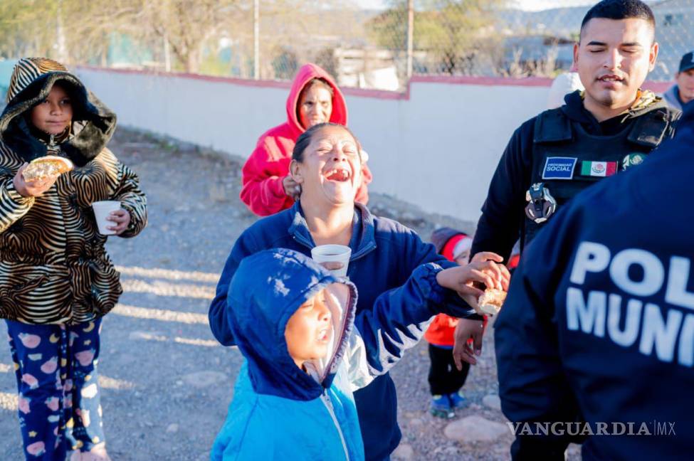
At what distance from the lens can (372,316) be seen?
207 cm

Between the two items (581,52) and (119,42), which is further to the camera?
(119,42)

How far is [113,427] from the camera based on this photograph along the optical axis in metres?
3.63

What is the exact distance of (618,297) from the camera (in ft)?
4.00

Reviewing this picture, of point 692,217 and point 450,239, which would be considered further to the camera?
point 450,239

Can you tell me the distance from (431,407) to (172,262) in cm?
360

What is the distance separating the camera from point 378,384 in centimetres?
226

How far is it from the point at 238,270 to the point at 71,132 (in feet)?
5.53

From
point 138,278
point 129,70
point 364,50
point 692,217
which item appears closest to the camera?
point 692,217

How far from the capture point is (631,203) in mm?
1200

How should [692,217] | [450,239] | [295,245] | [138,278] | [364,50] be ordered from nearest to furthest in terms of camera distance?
[692,217], [295,245], [450,239], [138,278], [364,50]

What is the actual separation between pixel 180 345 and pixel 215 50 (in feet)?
38.5

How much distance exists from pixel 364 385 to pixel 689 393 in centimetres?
115

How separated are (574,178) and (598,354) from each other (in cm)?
118

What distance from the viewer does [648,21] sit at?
2.34m

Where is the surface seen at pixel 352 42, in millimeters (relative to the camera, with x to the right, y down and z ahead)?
(107, -3539, 11898)

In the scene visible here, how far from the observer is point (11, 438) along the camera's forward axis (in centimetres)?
348

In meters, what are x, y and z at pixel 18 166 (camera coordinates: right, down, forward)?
(-1.47, -0.29, 2.82)

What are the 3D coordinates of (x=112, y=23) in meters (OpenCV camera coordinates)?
(-4.85, -4.30, 13.11)

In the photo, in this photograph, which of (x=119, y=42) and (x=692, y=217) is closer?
(x=692, y=217)

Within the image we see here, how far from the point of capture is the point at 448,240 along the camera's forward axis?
358cm

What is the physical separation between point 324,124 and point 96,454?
204cm

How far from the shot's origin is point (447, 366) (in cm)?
365
